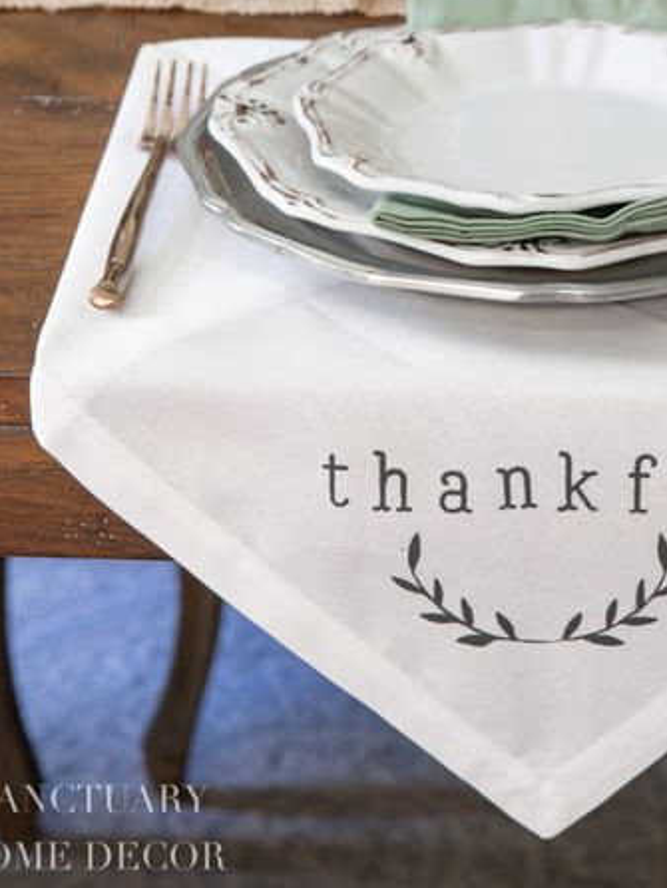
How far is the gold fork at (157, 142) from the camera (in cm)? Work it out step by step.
Endpoints: (187, 60), (112, 311)
Physical size ~ 12.4 cm
Size in pixels = sqrt((187 - 112)**2 + (311 - 60)**2) = 262 px
Focal length ~ 3640 px
Distance = focal length * physical size / size in pixels = 3640 * 12.4 / 262 = 172.3 cm
